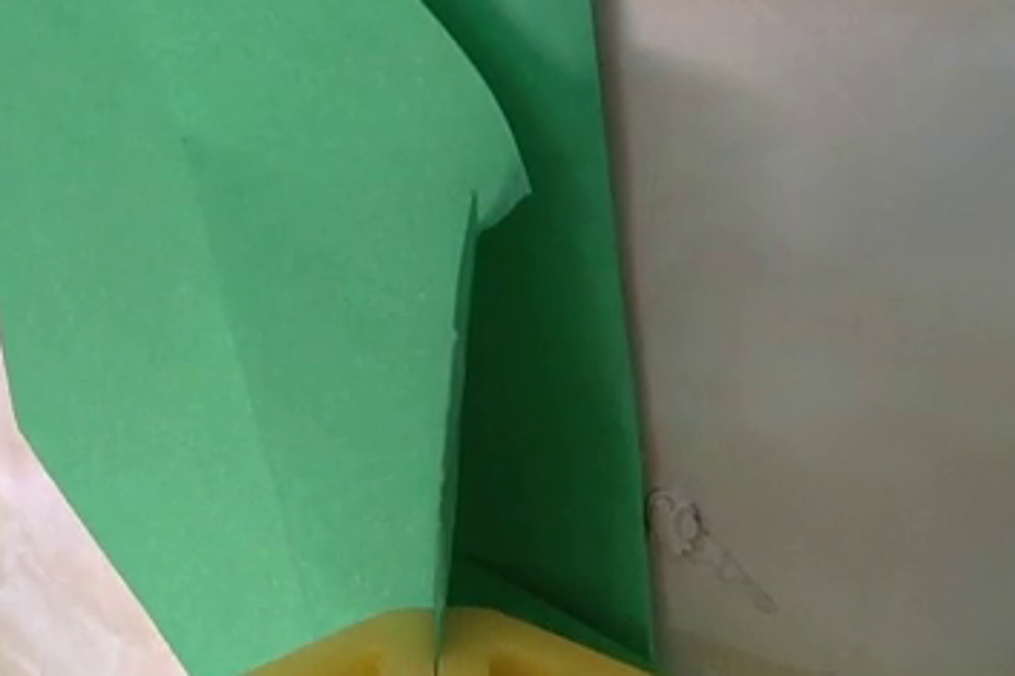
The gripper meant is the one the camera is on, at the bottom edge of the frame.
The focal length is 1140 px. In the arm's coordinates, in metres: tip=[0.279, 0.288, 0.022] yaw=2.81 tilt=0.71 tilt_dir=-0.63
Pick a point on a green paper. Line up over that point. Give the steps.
Green paper: at (240, 156)
Going straight down, the gripper lands at: (488, 632)
Gap right in the image ≈ -0.028 m
Gap up in the image ≈ 0.039 m
Image right, in the arm's axes = (cos(yaw), sin(yaw)) = (cos(2.81), sin(2.81)) = (-0.946, 0.326)
Image up, in the arm's axes = (-sin(yaw), cos(yaw)) = (-0.326, -0.946)
Move = gap right × image right + gap up × image up = -0.028 × (-0.946, 0.326) + 0.039 × (-0.326, -0.946) = (0.014, -0.046) m
Goal = tip + move = (0.279, 0.288) + (0.014, -0.046) = (0.293, 0.242) m
Distance to move = √(0.014² + (-0.046)²) = 0.048 m
Already lined up (within 0.02 m)? 0.048 ≥ 0.02, so no
